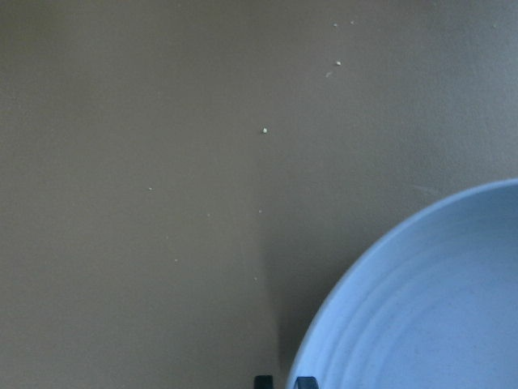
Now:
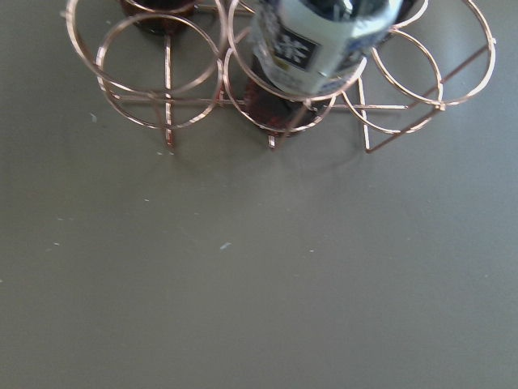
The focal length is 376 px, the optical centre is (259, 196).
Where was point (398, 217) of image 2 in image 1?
out of view
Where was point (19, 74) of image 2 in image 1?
out of view
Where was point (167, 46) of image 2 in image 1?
out of view
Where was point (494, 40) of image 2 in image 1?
out of view
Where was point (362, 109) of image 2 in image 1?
out of view
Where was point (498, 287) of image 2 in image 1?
out of view
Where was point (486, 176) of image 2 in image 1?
out of view
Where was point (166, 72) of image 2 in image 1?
out of view
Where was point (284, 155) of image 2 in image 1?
out of view
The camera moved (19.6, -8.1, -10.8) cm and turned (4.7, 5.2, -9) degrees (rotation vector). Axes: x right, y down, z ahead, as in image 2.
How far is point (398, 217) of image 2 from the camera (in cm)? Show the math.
Match in image 1: out of view, so can't triangulate
Estimated depth ≈ 34.8 cm
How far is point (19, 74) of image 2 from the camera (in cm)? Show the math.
Match in image 1: out of view, so can't triangulate
Estimated depth ≈ 31.5 cm
